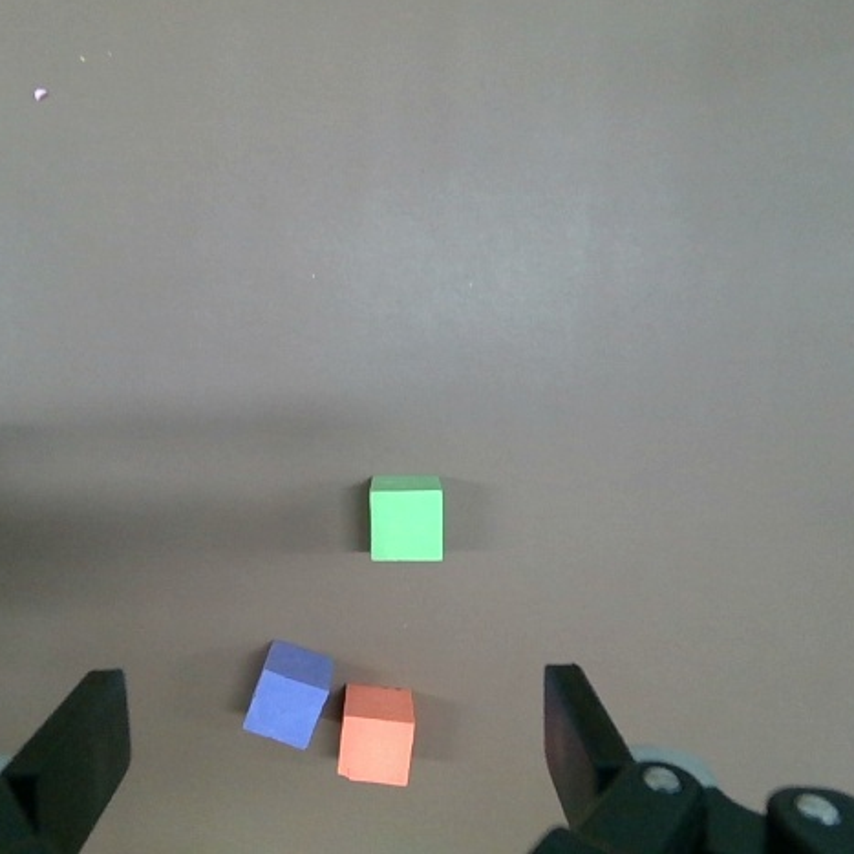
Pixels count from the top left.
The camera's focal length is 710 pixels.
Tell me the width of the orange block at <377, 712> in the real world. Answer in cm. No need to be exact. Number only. 6
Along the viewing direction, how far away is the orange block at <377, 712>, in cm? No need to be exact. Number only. 62
